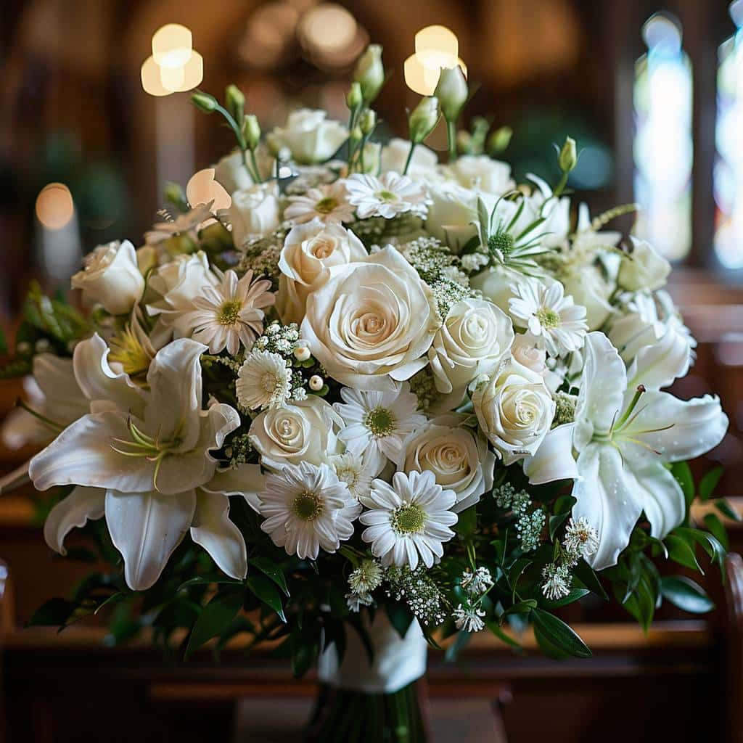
<question>Find the depth of the lily petal @ <607, 500>.</question>
<answer>30.5 inches.</answer>
<question>Find the depth of the white daisy @ <308, 509>.</question>
<answer>28.5 inches.</answer>
<question>Find the depth of the spot at <552, 579>.</question>
<answer>29.1 inches.</answer>
<question>Find the depth of the blooming white lily @ <147, 464>.</question>
<answer>30.6 inches.</answer>
<question>Find the depth of the white rose bud @ <514, 411>.</question>
<answer>28.3 inches.</answer>
